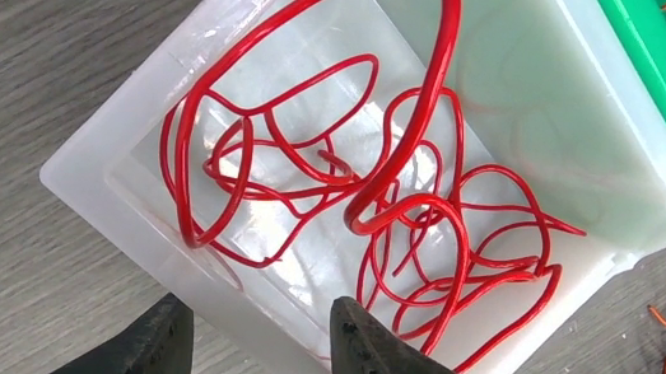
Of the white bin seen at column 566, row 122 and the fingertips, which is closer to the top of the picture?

The white bin seen at column 566, row 122.

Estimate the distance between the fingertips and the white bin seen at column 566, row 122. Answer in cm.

Around 10.4 centimeters.

